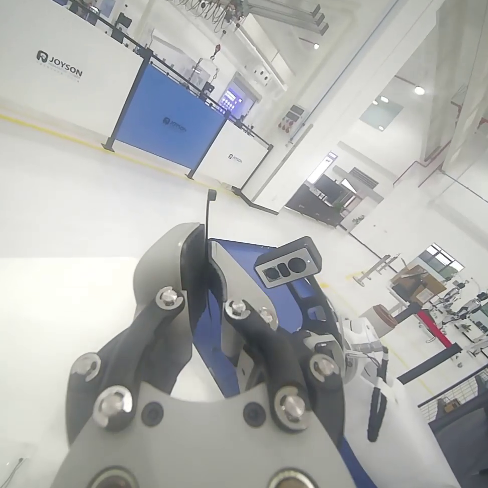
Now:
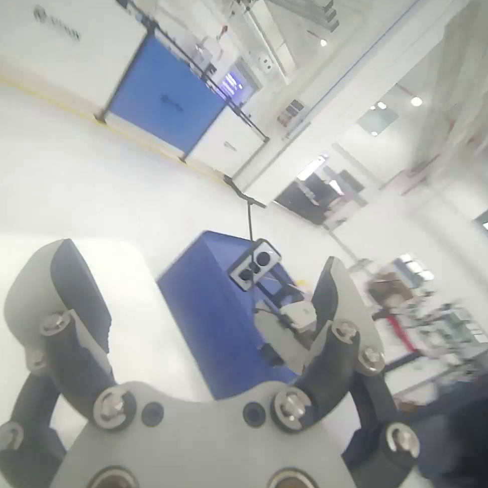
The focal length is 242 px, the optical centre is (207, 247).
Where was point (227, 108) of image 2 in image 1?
[228, 122]
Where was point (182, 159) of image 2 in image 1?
[189, 176]
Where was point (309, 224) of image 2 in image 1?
[324, 226]
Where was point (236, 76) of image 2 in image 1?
[234, 91]
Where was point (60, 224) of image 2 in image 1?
[75, 249]
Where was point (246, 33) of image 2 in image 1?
[239, 49]
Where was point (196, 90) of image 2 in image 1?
[196, 110]
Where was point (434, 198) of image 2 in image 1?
[453, 185]
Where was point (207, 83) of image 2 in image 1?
[207, 101]
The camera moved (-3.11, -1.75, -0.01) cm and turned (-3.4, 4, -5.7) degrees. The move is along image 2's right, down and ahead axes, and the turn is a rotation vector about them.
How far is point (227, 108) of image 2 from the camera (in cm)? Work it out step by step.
In image 1: (228, 122)
Lens distortion: small
Corrected for the turn = (228, 122) rotated by (3.4, -4, 5.7) degrees = (225, 106)
Parallax in x = 225 - 227 = -2 px, too small to triangulate
Depth by eye ≈ 346.6 cm
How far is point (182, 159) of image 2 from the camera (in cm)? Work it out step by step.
In image 1: (189, 176)
Lens distortion: small
Corrected for the turn = (189, 176) rotated by (3.4, -4, 5.7) degrees = (179, 157)
Parallax in x = 179 - 182 = -3 px, too small to triangulate
Depth by eye ≈ 383.4 cm
